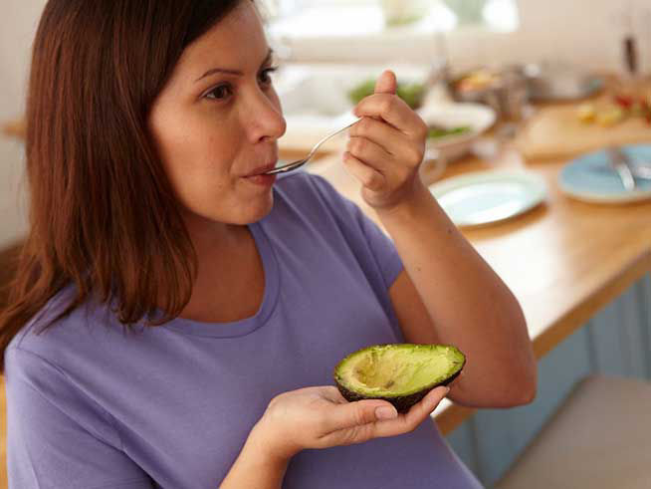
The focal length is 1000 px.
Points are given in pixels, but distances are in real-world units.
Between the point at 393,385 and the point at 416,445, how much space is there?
6.7 inches

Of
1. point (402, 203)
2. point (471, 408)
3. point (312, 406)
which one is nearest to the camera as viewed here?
point (312, 406)

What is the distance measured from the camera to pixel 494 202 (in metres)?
2.28

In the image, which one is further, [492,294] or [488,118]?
[488,118]

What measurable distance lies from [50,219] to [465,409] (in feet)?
2.37

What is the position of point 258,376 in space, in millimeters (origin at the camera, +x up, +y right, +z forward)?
(-167, -85, 1260)

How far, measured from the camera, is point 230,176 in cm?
124

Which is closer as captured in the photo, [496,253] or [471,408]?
[471,408]

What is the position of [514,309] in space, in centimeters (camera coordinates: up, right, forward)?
(-9, 27, 142)

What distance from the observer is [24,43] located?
451 cm

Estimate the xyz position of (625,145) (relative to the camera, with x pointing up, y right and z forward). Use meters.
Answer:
(0.23, 0.71, 2.37)

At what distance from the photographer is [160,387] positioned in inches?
48.5

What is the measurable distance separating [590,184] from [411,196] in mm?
1028

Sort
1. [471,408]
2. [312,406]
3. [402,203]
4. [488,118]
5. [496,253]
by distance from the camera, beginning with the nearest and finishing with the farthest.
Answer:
[312,406], [402,203], [471,408], [496,253], [488,118]

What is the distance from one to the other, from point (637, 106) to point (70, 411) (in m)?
1.88

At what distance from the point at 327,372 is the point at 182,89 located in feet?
1.35

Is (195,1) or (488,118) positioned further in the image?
(488,118)

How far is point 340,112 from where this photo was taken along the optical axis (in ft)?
11.8

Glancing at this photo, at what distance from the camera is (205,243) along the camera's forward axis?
1.36 meters

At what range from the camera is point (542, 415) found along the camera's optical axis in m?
2.17

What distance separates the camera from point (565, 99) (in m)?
2.82

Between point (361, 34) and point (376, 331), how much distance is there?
2.46 m

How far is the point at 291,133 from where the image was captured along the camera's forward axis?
3.07m
